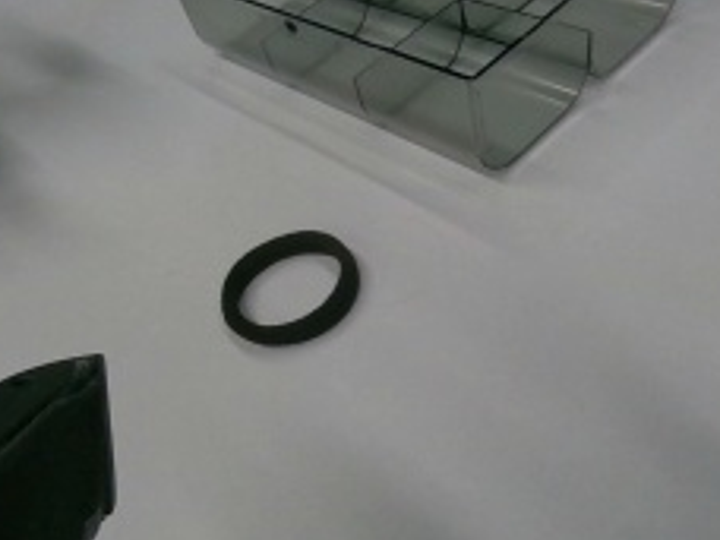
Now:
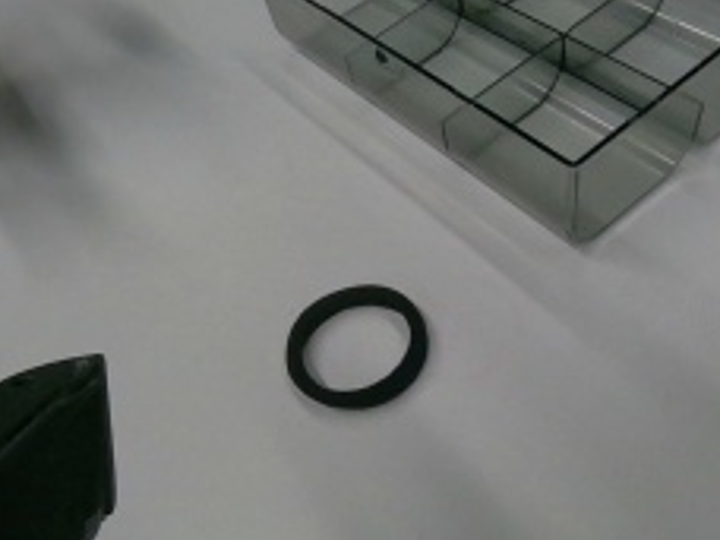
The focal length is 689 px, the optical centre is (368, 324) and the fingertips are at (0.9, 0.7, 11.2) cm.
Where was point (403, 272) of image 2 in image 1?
[331, 221]
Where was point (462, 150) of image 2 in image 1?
[380, 110]
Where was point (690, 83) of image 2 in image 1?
[566, 11]
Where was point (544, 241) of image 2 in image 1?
[461, 176]
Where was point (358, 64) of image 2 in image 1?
[275, 52]
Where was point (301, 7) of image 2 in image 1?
[216, 1]
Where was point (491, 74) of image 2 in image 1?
[396, 38]
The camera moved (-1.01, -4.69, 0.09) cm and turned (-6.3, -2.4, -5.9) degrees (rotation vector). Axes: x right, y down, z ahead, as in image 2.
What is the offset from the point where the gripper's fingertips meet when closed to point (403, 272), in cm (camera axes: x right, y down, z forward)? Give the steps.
In image 1: (331, 221)
Lens distortion: small
With the camera's turn undone = (331, 221) rotated by (6.3, 2.4, 5.9) degrees = (374, 140)
Disparity in y = 140 - 272 = -132 px
Pixels from centre = 140 - 324 = -184 px
Depth = (focal length * move down - pixels from centre * move ahead) / disparity = (689 * (-4.69) - (-184) * 0.09) / (-132) = (-3231.41 - (-16.56)) / (-132) = -3214.85 / (-132) = 24.4 cm
Right of the camera = (x - centre x) * depth / focal length = (403 - 368) * 24.4 / 689 = 1.2 cm
Down from the camera = (y - centre y) * depth / focal length = (272 - 324) * 24.4 / 689 = -1.8 cm
Offset = (right, down, depth) - fingertips = (1.2, -1.8, 24.4) - (0.9, 0.7, 11.2) = (0.3, -2.5, 13.2) cm
Between the fingers? no
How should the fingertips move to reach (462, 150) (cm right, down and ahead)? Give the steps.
In image 1: (380, 110)
Lens distortion: small
With the camera's turn undone = (380, 110) rotated by (6.3, 2.4, 5.9) degrees = (437, 27)
Disparity in y = 27 - 150 = -123 px
Pixels from centre = 27 - 324 = -297 px
Depth = (focal length * move down - pixels from centre * move ahead) / disparity = (689 * (-4.69) - (-297) * 0.09) / (-123) = (-3231.41 - (-26.73)) / (-123) = -3204.68 / (-123) = 26.1 cm
Right of the camera = (x - centre x) * depth / focal length = (462 - 368) * 26.1 / 689 = 3.6 cm
Down from the camera = (y - centre y) * depth / focal length = (150 - 324) * 26.1 / 689 = -6.6 cm
Offset = (right, down, depth) - fingertips = (3.6, -6.6, 26.1) - (0.9, 0.7, 11.2) = (2.7, -7.3, 14.9) cm
Between the fingers? no
